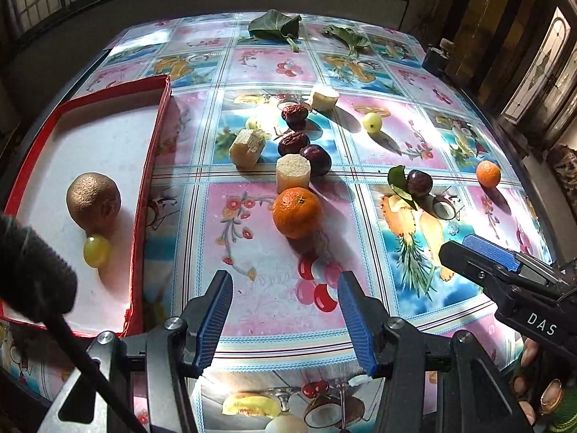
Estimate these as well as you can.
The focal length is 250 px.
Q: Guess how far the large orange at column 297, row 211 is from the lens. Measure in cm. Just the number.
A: 16.5
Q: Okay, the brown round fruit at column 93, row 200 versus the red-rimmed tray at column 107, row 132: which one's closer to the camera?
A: brown round fruit
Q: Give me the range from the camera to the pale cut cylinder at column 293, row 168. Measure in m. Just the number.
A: 0.188
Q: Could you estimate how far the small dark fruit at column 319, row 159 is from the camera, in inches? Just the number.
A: 8.1
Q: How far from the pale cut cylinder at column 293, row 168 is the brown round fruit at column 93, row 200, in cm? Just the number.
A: 15.7
